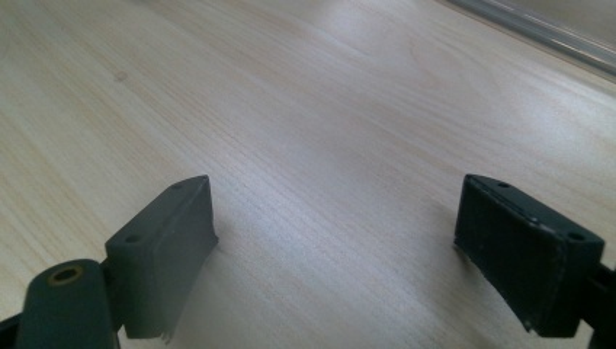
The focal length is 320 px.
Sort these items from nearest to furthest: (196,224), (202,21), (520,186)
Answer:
(196,224) → (520,186) → (202,21)

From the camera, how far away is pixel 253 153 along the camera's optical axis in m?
0.12

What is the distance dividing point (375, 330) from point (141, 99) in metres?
0.12

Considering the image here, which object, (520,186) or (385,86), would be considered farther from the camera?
(385,86)

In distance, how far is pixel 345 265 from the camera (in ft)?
0.33

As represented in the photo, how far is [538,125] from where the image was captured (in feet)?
0.41

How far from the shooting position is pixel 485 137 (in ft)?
0.40

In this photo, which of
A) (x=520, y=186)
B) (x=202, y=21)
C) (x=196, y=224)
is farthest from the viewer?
(x=202, y=21)

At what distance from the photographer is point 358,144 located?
121 millimetres

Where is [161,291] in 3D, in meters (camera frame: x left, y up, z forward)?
(0.029, -0.023, 0.063)

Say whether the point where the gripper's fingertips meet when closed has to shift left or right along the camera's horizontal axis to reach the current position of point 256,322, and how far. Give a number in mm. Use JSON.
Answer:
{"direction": "left", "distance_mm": 24}

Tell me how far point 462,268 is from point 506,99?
0.08 metres

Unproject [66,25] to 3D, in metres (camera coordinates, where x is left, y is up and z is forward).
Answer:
(0.120, 0.074, 0.156)

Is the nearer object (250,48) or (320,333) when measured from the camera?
(320,333)

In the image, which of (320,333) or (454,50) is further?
(454,50)

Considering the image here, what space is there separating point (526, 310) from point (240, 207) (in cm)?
8.3

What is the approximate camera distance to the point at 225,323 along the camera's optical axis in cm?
9.2

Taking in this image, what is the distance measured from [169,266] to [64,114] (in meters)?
0.10

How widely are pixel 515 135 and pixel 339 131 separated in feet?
0.22

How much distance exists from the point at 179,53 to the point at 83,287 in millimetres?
120

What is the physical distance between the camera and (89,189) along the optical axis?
112mm

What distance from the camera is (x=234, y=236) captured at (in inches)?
4.09

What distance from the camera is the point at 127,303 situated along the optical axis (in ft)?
0.20

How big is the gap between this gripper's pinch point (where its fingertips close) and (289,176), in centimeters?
1.6

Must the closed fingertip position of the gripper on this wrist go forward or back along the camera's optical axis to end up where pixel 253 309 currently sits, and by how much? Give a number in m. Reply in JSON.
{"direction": "back", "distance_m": 0.019}

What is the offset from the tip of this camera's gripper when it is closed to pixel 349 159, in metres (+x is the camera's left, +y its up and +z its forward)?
(-0.007, 0.012, 0.005)

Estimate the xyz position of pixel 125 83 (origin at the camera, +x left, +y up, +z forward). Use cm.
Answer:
(7.9, 3.9, 13.7)
